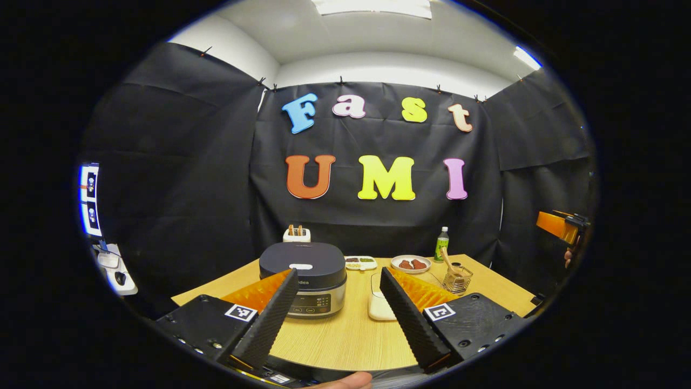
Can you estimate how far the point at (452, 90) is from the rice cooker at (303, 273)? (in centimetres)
around 161.8 centimetres
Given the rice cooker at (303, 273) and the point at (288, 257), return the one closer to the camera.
the rice cooker at (303, 273)
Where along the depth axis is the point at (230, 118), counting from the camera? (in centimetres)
around 78.6 centimetres
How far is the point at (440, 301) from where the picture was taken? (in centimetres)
around 7.5 centimetres
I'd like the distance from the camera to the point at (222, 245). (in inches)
around 30.6 inches
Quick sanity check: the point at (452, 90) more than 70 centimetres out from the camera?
yes
